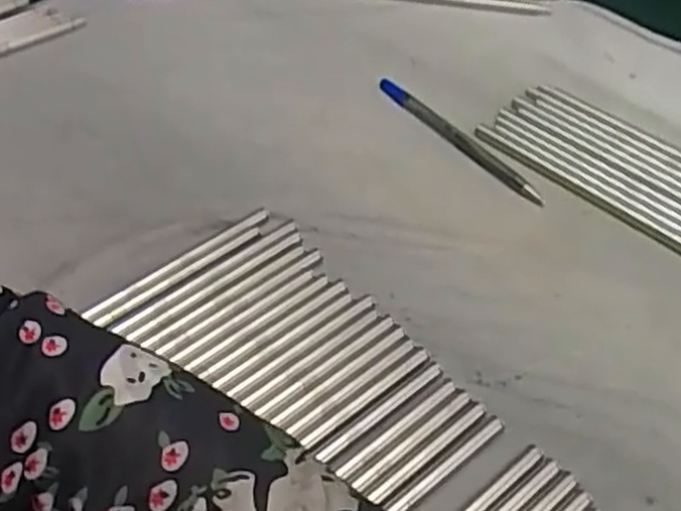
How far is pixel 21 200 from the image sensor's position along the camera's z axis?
435mm

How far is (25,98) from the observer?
20.08 inches

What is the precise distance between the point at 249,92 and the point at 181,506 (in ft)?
1.191

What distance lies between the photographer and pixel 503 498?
328mm

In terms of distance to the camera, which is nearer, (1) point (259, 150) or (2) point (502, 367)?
(2) point (502, 367)

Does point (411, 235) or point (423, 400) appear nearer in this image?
point (423, 400)

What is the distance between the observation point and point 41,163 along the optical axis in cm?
46.0

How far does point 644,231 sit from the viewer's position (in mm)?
450

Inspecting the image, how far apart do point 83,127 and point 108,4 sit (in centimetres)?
16.6

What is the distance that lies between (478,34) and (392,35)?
6.0cm

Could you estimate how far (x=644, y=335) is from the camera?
39.9cm

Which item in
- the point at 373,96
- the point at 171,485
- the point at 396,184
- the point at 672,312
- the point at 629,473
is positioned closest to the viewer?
the point at 171,485

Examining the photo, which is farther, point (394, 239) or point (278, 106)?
point (278, 106)

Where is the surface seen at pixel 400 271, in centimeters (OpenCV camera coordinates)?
(3.0, 0.8, 41.8)

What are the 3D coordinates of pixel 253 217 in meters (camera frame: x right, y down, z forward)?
(-0.048, -0.021, 0.432)

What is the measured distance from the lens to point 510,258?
42.8 centimetres

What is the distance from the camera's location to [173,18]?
60.1 centimetres

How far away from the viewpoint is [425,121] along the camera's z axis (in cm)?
51.1

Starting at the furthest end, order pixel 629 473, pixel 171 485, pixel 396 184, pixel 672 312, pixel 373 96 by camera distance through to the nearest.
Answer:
pixel 373 96 > pixel 396 184 > pixel 672 312 > pixel 629 473 > pixel 171 485

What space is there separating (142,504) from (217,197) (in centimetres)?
25.8

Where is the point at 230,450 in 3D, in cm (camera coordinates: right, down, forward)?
(-3.1, 5.5, 22.0)

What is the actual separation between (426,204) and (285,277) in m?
0.099

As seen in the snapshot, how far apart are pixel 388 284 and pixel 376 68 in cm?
19.7
